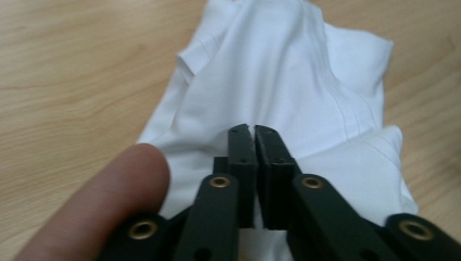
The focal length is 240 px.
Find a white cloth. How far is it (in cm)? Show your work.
Location: (277, 71)
Endpoints: (159, 106), (381, 113)
Apparent span = √((381 - 159)² + (113 - 106)²) = 222 px
Real span ≈ 13.4 cm
Distance from the camera = focal length · real span / apparent span = 240 · 13.4 / 222 = 14.5 cm
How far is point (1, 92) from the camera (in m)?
0.147
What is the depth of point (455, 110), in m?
0.155
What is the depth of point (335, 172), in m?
0.100
